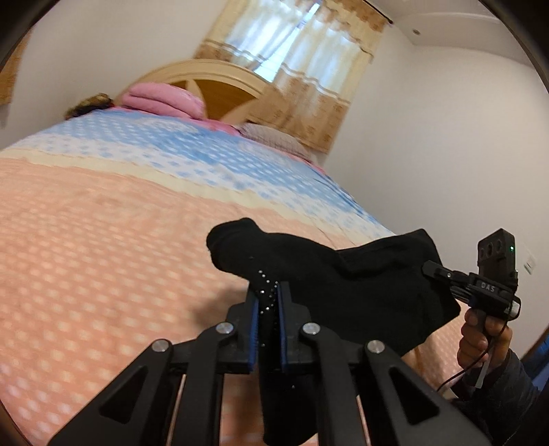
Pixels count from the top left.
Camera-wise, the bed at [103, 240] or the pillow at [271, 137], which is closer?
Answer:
bed
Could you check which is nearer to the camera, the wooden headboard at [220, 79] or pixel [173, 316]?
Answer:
pixel [173, 316]
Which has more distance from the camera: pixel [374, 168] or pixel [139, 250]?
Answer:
pixel [374, 168]
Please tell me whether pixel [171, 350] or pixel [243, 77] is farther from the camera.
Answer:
pixel [243, 77]
